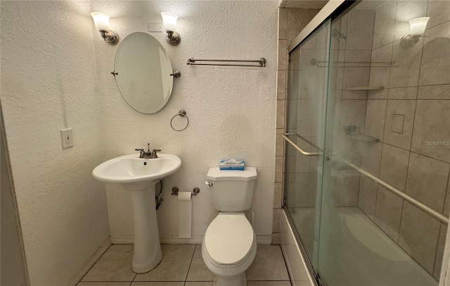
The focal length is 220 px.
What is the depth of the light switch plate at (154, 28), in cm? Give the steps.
Edge pixels: (147, 27), (162, 27)
True size ~ 11.2 cm
Size in the image = 162 - 147 = 15 px
Depth = focal length * true size / size in the image = 220 * 11.2 / 15 = 164.3 cm
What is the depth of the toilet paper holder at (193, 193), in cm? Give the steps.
Edge pixels: (171, 191), (199, 191)
True size ~ 23.8 cm
Size in the image = 199 - 171 = 28 px
Depth = focal length * true size / size in the image = 220 * 23.8 / 28 = 187.0 cm
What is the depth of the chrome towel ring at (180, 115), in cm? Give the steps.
Edge pixels: (180, 110), (180, 131)
True size ~ 17.5 cm
Size in the image = 131 - 110 = 21 px
Depth = focal length * true size / size in the image = 220 * 17.5 / 21 = 183.3 cm
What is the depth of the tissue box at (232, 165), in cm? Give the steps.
Edge pixels: (219, 165), (245, 165)
True size ~ 20.2 cm
Size in the image = 245 - 219 = 26 px
Depth = focal length * true size / size in the image = 220 * 20.2 / 26 = 170.9 cm
